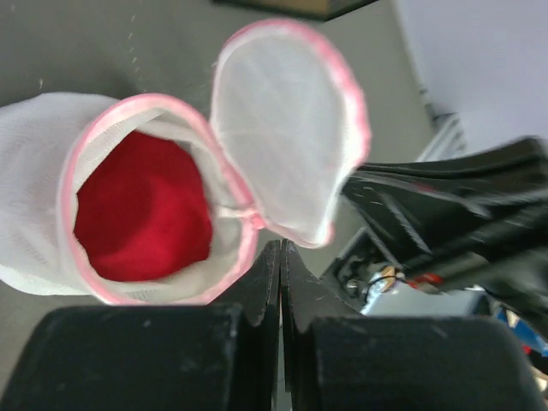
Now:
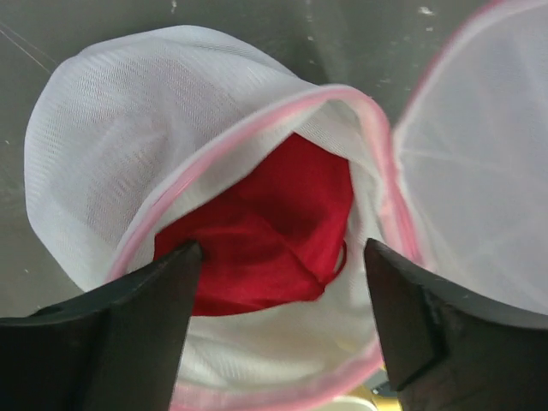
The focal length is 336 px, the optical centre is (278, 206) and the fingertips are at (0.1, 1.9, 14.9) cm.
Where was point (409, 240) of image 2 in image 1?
[245, 192]
